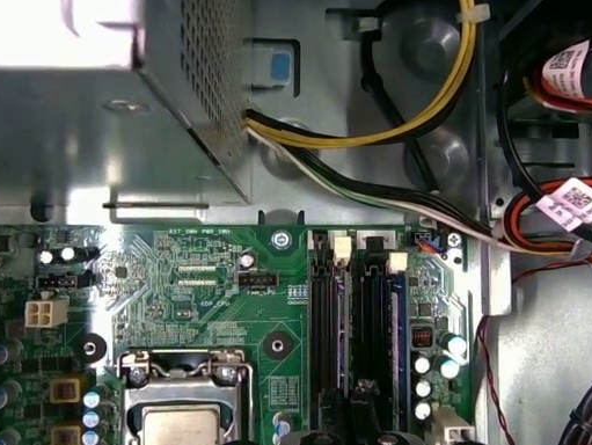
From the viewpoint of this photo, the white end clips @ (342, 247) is 18.2 cm away.
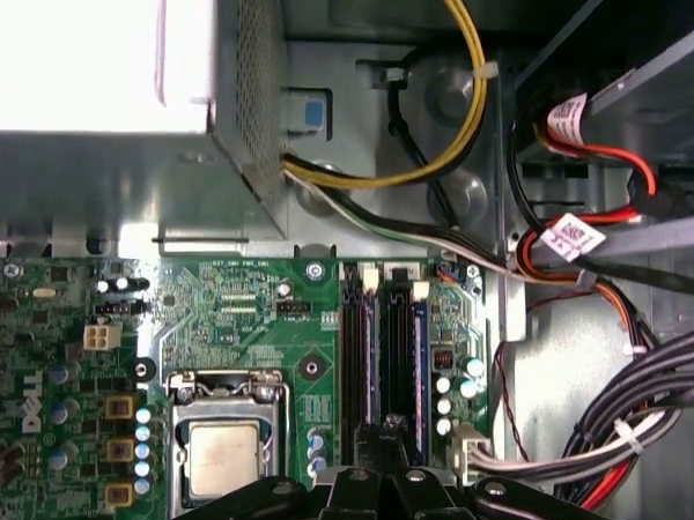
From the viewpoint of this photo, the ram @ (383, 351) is 20.1 cm away.
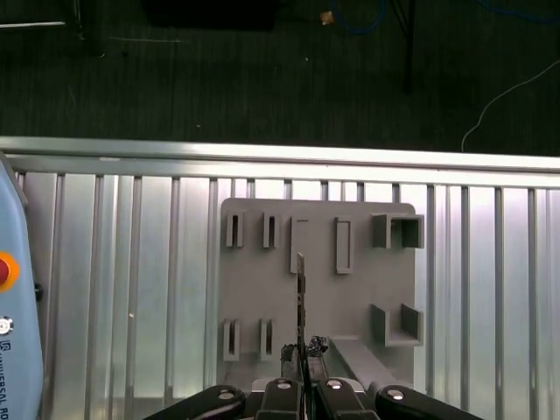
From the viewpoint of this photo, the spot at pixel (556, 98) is 127.5 cm away.
